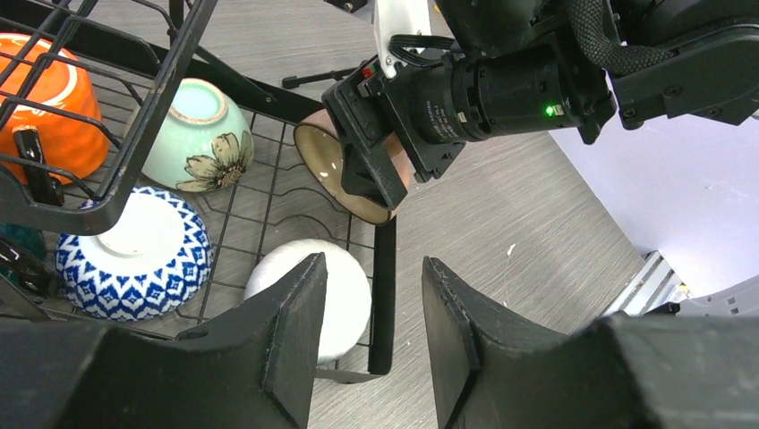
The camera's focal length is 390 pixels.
**how far in front of the tool tip is the mint flowered bowl @ [201, 152], along the approach
A rough figure will do. Write numbers in words.**
Nineteen centimetres

**is the blue-patterned bowl @ [135, 268] left of the jaws**
Yes

**Compute the distance along the gripper's forward axis from the finger tips to the white bowl @ [349, 290]. A rough figure will do. Write numbers in words.**
Eight centimetres

**Determine if the mint flowered bowl @ [201, 152] is positioned left of the end effector.**
Yes

**is the white bowl @ [349, 290] left of the jaws**
Yes

**Report fingertip-to-tan bowl @ [307, 136] range. A rough figure will do. Write numbers in words.**
Twenty-six centimetres

